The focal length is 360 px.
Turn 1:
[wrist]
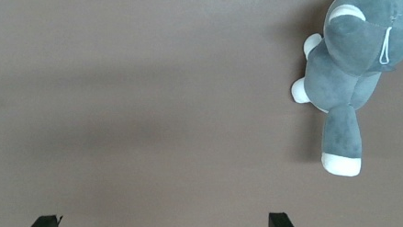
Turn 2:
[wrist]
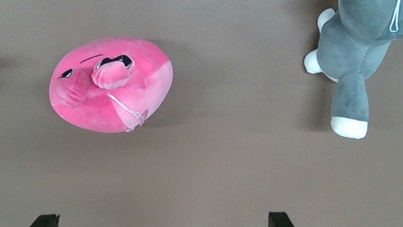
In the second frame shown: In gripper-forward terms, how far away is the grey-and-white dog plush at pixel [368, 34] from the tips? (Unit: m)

0.340 m.

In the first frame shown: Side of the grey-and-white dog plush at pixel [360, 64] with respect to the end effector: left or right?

Right.

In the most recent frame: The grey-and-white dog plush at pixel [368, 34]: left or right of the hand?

Right.

